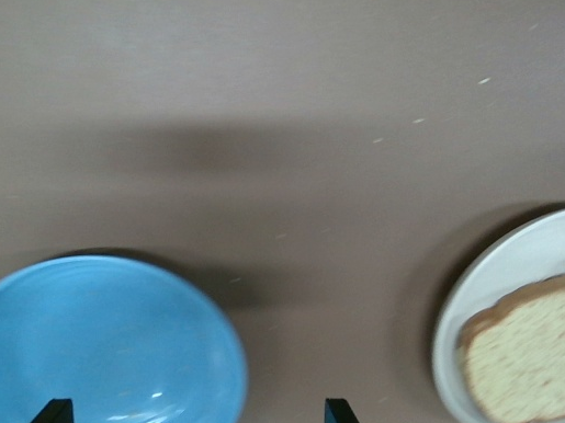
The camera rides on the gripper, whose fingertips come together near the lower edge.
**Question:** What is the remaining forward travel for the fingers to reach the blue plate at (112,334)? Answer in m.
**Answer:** 0.143

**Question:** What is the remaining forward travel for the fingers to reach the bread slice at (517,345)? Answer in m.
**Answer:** 0.158

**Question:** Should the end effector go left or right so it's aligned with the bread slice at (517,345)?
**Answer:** right

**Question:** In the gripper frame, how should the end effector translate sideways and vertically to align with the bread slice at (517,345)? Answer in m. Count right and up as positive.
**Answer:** (0.232, -0.028)

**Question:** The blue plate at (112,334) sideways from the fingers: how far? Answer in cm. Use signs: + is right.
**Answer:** -7.3

